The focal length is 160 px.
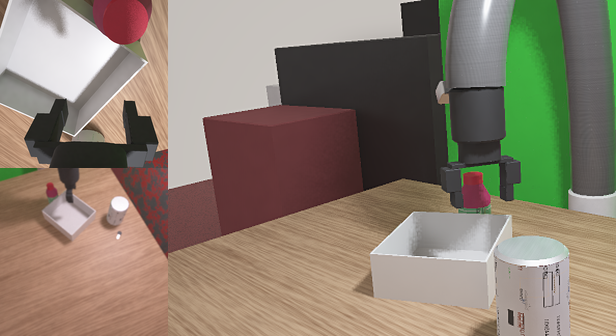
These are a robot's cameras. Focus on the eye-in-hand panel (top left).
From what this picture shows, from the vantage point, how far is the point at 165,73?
0.248 metres

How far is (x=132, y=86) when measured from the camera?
0.272 m

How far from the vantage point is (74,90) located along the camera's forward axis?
0.289 m

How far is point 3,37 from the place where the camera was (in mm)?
194

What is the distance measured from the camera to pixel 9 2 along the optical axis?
0.161 m

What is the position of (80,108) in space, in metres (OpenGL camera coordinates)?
(-0.005, -0.046, -0.313)

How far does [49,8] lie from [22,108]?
5.89 inches

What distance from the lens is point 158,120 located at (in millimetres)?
311

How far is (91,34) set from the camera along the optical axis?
226mm

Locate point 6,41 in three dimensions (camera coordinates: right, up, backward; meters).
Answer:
(-0.094, 0.052, -0.209)

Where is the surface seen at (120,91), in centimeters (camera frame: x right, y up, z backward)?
(6.6, -1.4, -28.2)

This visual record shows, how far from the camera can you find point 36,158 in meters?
0.448

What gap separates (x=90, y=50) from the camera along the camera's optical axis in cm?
24.1
